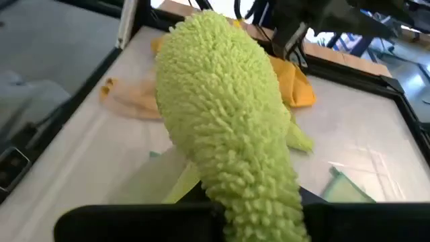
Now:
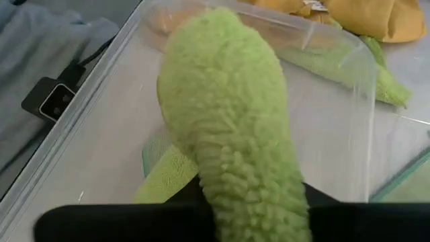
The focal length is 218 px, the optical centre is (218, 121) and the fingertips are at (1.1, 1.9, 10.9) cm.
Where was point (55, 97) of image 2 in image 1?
[7, 161]
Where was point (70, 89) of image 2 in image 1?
[20, 152]
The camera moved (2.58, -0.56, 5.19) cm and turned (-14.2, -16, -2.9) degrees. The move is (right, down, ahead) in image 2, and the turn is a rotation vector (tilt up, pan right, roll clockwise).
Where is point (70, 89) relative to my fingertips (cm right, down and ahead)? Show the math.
Same point in image 1: (20, 152)
Lens distortion: small
With the camera's turn undone = (20, 152) rotated by (14.2, 16, 2.9) degrees = (111, 90)
Shift in x = 111 - 70 = 41 px
Pixels from centre = 111 - 218 = -107 px
Depth = (focal length * move right - pixels from centre * move ahead) / shift = (218 * 2.58 - (-107) * 5.19) / 41 = (562.44 - (-555.33)) / 41 = 1117.77 / 41 = 27.3 cm
Right of the camera ~ -18.8 cm
Down from the camera ~ -4.0 cm
From the fingertips = (right, down, depth) - fingertips = (-18.8, -4.0, 27.3) - (1.1, 1.9, 10.9) = (-19.9, -5.9, 16.4) cm
Is that point where the fingertips would close? no
